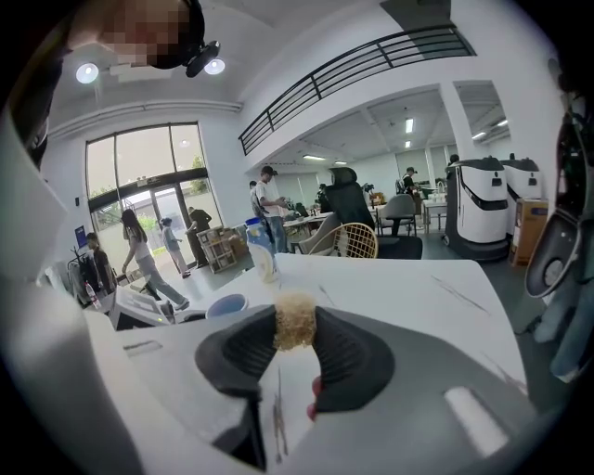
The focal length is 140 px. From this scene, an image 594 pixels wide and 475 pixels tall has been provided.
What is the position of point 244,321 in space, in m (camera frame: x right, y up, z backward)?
(-0.031, -0.048, -0.070)

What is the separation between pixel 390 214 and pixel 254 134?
429.0 cm

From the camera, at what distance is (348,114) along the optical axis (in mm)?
2074

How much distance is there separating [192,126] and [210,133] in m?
0.752

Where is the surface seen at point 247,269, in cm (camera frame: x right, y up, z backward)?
(-97.3, -61.9, -255.6)

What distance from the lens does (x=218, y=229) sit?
107.37 inches

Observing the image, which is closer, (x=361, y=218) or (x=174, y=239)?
(x=361, y=218)

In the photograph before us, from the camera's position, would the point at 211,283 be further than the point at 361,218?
Yes

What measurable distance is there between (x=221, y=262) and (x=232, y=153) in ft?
11.298

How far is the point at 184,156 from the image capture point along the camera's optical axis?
3.107 metres

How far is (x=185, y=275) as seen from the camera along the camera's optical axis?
279.7 cm

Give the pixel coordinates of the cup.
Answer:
(226, 305)

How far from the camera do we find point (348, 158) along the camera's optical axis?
520.9cm

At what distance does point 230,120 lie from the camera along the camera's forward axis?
12.002 ft

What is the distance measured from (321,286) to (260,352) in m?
0.279

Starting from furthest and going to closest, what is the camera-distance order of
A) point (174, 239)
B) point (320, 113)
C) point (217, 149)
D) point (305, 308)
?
point (217, 149)
point (174, 239)
point (320, 113)
point (305, 308)

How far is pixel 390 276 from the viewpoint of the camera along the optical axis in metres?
0.288

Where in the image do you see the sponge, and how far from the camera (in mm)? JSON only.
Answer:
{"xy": [294, 324], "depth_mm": 86}

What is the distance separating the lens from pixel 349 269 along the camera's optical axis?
0.372 meters
